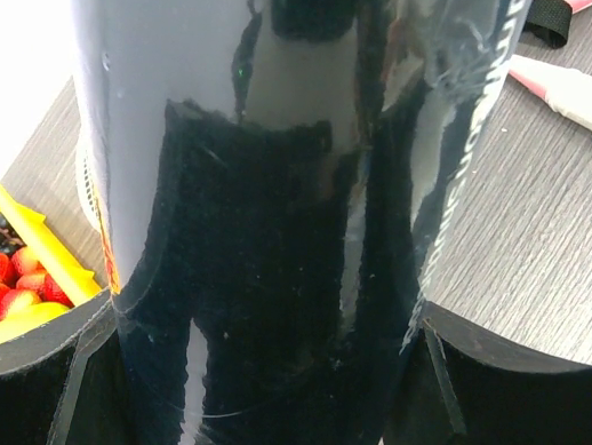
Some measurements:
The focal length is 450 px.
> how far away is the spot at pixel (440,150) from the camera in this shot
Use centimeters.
Depth: 6.3 cm.
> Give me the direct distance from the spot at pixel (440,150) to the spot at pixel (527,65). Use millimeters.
approx 281 mm
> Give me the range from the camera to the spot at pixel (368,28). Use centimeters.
I'd say 5.0 cm.
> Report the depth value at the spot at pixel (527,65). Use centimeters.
29.5 cm from the camera.
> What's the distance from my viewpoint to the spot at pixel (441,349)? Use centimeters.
The spot at pixel (441,349) sits about 8.3 cm away.
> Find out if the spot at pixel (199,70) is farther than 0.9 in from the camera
yes
